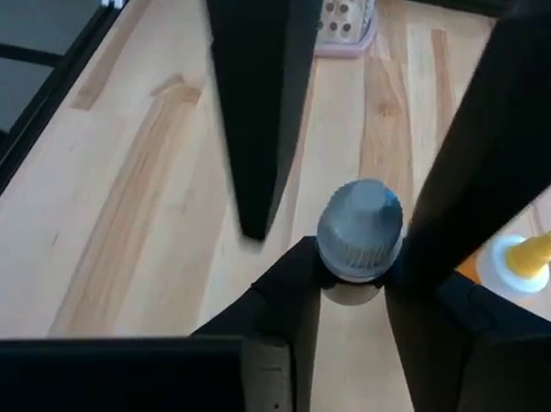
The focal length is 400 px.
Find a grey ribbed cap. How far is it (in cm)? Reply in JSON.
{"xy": [360, 226], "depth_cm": 7.6}
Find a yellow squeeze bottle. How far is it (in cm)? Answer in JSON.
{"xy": [520, 261], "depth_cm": 16.7}
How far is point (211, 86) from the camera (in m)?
0.33
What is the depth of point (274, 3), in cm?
5.2
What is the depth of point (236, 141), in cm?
6.3
